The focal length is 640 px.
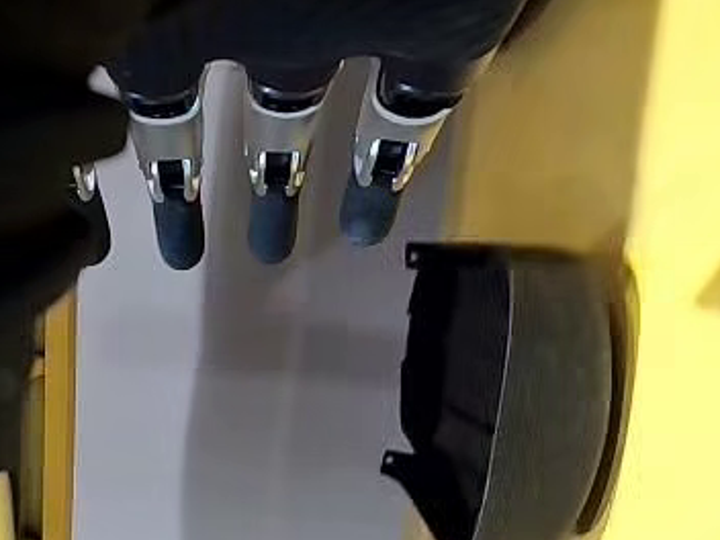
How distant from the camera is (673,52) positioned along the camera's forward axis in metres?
0.184

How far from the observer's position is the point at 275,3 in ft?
0.267

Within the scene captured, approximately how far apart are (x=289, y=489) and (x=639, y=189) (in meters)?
0.436

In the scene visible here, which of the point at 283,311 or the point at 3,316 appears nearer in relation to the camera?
the point at 3,316

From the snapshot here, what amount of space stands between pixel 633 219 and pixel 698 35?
4.5cm

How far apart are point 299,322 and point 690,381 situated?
15.56 inches

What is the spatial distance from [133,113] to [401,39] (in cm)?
8.6

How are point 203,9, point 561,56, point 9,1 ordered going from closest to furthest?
point 9,1, point 203,9, point 561,56

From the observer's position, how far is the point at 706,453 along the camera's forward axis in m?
0.149

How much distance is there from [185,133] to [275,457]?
42.9 cm

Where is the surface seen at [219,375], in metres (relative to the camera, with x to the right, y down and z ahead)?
(-0.119, 0.089, 0.538)

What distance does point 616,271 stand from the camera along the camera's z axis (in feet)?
0.652

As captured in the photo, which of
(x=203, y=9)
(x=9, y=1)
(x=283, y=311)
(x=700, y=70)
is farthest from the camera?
(x=283, y=311)

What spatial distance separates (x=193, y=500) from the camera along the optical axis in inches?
21.67

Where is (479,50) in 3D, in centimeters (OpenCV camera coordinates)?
(1.6, -3.0, 10.1)

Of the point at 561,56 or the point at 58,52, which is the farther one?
the point at 561,56

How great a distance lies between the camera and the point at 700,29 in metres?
0.173

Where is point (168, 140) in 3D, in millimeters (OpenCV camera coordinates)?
(-49, -33, 166)

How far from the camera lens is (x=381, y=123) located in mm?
155

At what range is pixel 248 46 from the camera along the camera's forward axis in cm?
9.2

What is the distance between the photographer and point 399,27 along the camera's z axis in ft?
0.296

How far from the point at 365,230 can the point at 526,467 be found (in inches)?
3.03

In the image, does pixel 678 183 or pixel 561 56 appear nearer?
pixel 678 183
